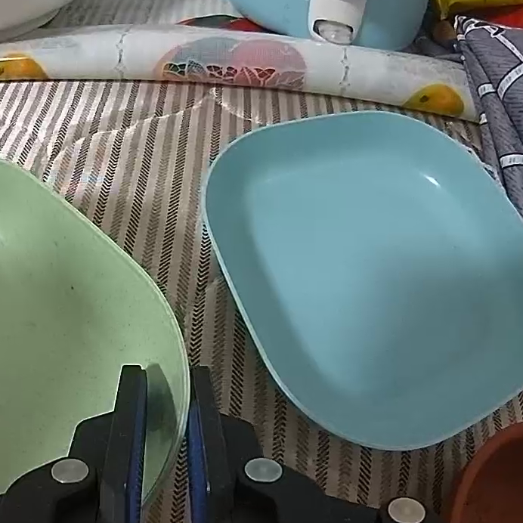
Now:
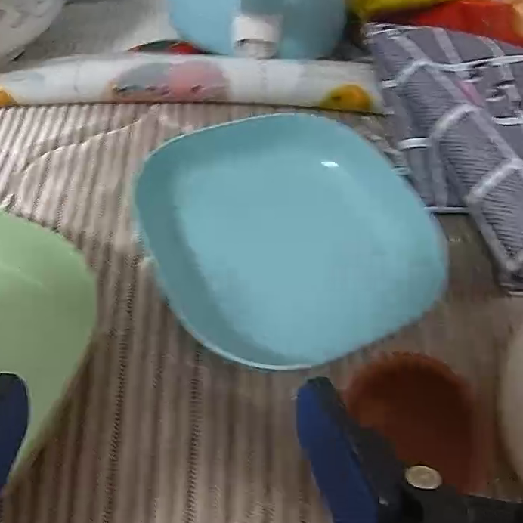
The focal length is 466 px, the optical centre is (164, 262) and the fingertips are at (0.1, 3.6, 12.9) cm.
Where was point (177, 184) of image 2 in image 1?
[254, 188]
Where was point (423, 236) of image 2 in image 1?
out of view
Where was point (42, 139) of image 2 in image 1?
[77, 121]
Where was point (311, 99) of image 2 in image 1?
[395, 96]
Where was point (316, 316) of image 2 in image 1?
[421, 368]
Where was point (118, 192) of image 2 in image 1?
[172, 191]
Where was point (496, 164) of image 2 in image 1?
out of view
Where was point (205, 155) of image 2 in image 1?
[287, 153]
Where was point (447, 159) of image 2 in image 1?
out of view
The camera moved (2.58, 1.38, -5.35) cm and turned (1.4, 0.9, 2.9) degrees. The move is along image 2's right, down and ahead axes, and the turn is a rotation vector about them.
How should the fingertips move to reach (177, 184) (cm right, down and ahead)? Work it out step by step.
Same point in image 1: (254, 188)
Lens distortion: small
Corrected for the turn = (254, 188) rotated by (-1.4, -0.9, -2.9) degrees = (243, 196)
Parallax in x = 243 - 177 = 66 px
Pixels from centre = 243 - 164 = 79 px
Depth = (focal length × move right - pixels from centre × move ahead) / parallax = (466 × 2.58 - 79 × (-5.35)) / 66 = (1202.28 - (-422.65)) / 66 = 1624.93 / 66 = 24.6 cm
Right of the camera = (x - centre x) × depth / focal length = (177 - 164) × 24.6 / 466 = 0.7 cm
Down from the camera = (y - centre y) × depth / focal length = (184 - 262) × 24.6 / 466 = -4.1 cm
From the fingertips = (right, down, depth) - fingertips = (0.7, -4.1, 24.6) - (0.1, 3.6, 12.9) = (0.6, -7.7, 11.7) cm
Between the fingers? no
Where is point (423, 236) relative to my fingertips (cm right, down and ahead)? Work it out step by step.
Same point in image 1: out of view, so can't triangulate
Depth ≈ 20.8 cm
Right of the camera ≈ 13.0 cm
Down from the camera ≈ -1.3 cm
From the fingertips = (right, down, depth) - fingertips = (13.0, -1.3, 20.8) - (0.1, 3.6, 12.9) = (12.9, -4.9, 7.9) cm
Between the fingers? no
